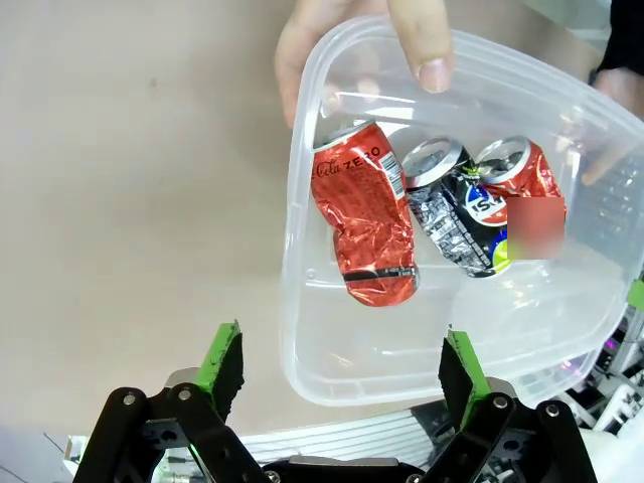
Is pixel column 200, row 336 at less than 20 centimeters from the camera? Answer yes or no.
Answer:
No.
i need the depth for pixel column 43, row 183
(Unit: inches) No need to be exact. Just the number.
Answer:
11
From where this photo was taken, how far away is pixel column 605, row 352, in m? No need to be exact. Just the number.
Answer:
1.34
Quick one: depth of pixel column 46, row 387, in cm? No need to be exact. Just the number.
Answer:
34
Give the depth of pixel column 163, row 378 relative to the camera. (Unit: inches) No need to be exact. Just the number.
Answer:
15
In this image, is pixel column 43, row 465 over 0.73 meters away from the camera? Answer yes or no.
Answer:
Yes.
